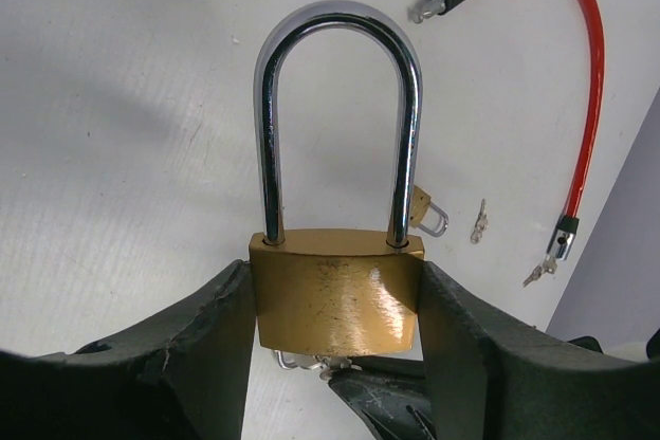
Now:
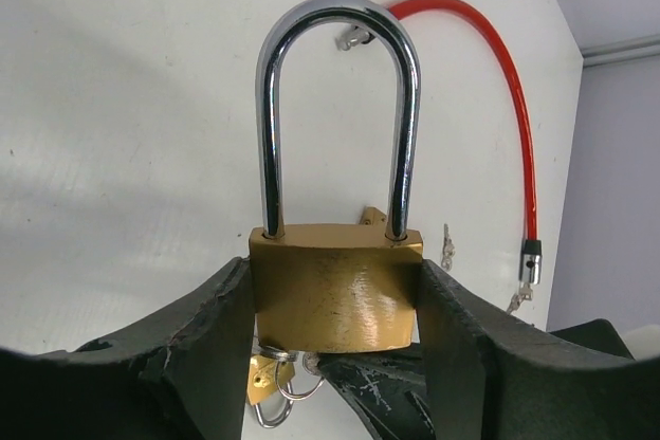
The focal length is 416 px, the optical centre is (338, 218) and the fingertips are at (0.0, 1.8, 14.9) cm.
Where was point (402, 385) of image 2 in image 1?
[403, 400]
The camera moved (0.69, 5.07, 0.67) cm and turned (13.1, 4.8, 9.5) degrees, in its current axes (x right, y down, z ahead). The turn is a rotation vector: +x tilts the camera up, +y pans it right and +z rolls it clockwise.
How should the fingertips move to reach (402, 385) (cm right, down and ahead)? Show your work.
In image 1: (403, 400)
Lens distortion: small
Without the rotation = (403, 400) rotated by (-13.1, -4.8, -9.5) degrees = (415, 511)
Disparity in y = 511 - 385 = 126 px
Pixels from centre = 511 - 218 = 293 px
Depth = (focal length * move down - pixels from centre * move ahead) / disparity = (416 * 5.07 - 293 * 0.67) / 126 = (2109.12 - 196.31) / 126 = 1912.81 / 126 = 15.2 cm
Right of the camera = (x - centre x) * depth / focal length = (402 - 338) * 15.2 / 416 = 2.3 cm
Down from the camera = (y - centre y) * depth / focal length = (385 - 218) * 15.2 / 416 = 6.1 cm
From the fingertips = (right, down, depth) - fingertips = (2.3, 6.1, 15.2) - (0.0, 1.8, 14.9) = (2.3, 4.3, 0.3) cm
Is that point where the fingertips would close? no
